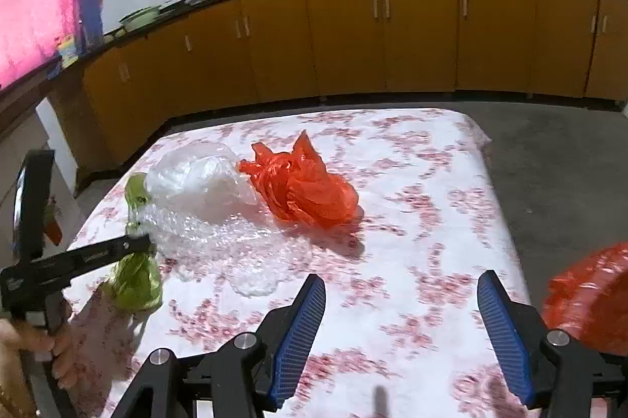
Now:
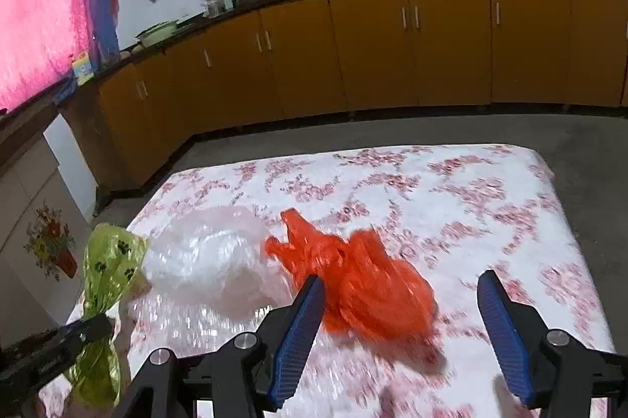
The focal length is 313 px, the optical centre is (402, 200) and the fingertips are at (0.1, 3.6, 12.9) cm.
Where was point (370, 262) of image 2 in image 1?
[307, 161]
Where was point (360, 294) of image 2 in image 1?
[299, 182]
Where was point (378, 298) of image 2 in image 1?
[312, 184]
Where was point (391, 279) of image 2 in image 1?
[326, 181]
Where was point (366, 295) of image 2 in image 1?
[303, 182]
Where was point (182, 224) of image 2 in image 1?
[176, 153]
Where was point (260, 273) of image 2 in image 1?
[234, 180]
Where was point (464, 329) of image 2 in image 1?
[381, 226]
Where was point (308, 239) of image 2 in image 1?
[269, 157]
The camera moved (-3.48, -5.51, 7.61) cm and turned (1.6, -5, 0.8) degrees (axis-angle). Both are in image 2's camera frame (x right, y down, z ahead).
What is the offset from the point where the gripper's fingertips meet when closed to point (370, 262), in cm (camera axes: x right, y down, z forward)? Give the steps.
In image 1: (307, 161)
Lens distortion: small
Without the rotation = (307, 161) rotated by (-1.6, 5, -0.8) degrees = (336, 172)
Parallax in y = 172 − 262 = -90 px
Pixels from centre = 172 − 200 = -28 px
Depth = (focal length × move down − pixels from centre × move ahead) ÷ parallax = (313 × (-5.51) − (-28) × 7.61) ÷ (-90) = (-1724.63 − (-213.08)) ÷ (-90) = -1511.55 ÷ (-90) = 16.8 cm
Right of the camera = (x − centre x) × depth ÷ focal length = (370 − 402) × 16.8 ÷ 313 = -1.7 cm
Down from the camera = (y − centre y) × depth ÷ focal length = (262 − 200) × 16.8 ÷ 313 = 3.3 cm
Offset = (right, down, depth) − fingertips = (-1.7, 3.3, 16.8) − (0.1, 3.6, 12.9) = (-1.8, -0.3, 3.9) cm
If I closed now, would that point be between the fingertips? no
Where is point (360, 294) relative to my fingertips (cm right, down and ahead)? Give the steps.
In image 1: (299, 182)
Lens distortion: small
Without the rotation = (299, 182) rotated by (-1.6, 5, -0.8) degrees = (328, 192)
Parallax in y = 192 − 294 = -102 px
Pixels from centre = 192 − 200 = -8 px
Depth = (focal length × move down − pixels from centre × move ahead) ÷ parallax = (313 × (-5.51) − (-8) × 7.61) ÷ (-102) = (-1724.63 − (-60.88)) ÷ (-102) = -1663.75 ÷ (-102) = 16.3 cm
Right of the camera ≈ -2.3 cm
Down from the camera ≈ 5.1 cm
Offset = (right, down, depth) − fingertips = (-2.3, 5.1, 16.3) − (0.1, 3.6, 12.9) = (-2.4, 1.5, 3.4) cm
If I closed now, would that point be between the fingertips? no
